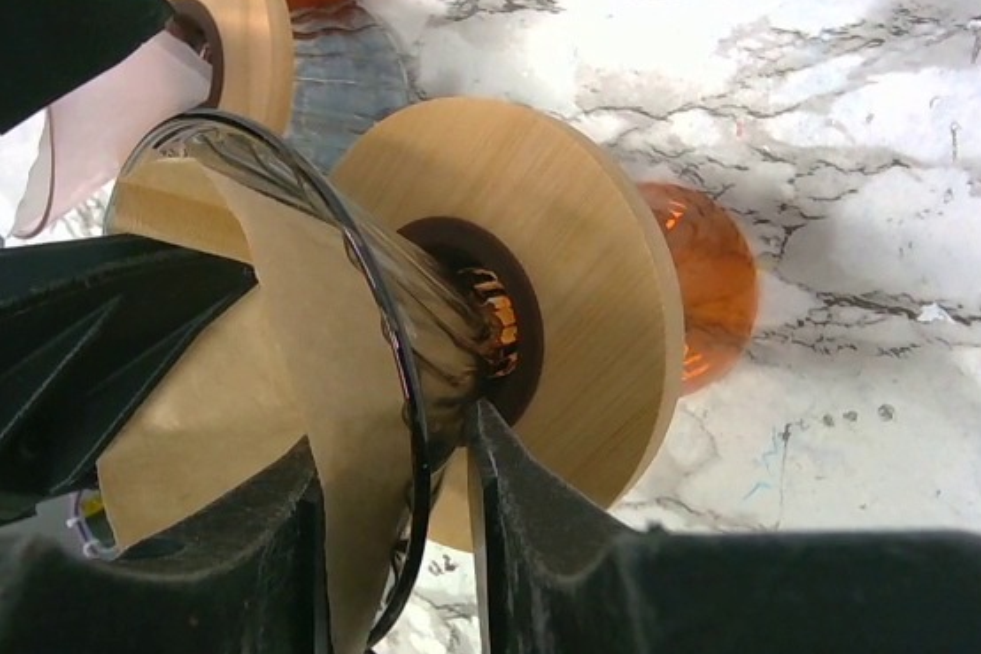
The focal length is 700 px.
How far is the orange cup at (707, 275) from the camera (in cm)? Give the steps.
Real span ≈ 7.3 cm
Opposite edges: (689, 189), (728, 369)
Span in pixels = √((728 − 689)² + (369 − 189)²) = 184 px
Distance from the camera = focal length × real span / span in pixels = 700 × 7.3 / 184 = 27.8 cm
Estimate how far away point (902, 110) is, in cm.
23.2
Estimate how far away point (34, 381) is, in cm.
14.0
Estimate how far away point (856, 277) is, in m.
0.246
